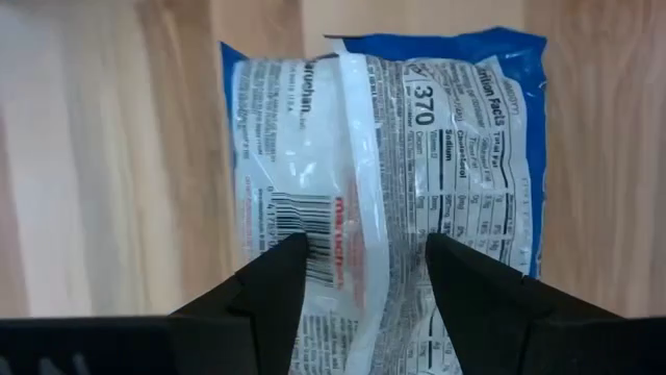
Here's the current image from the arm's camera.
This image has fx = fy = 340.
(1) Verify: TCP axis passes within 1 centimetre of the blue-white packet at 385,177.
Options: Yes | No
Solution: No
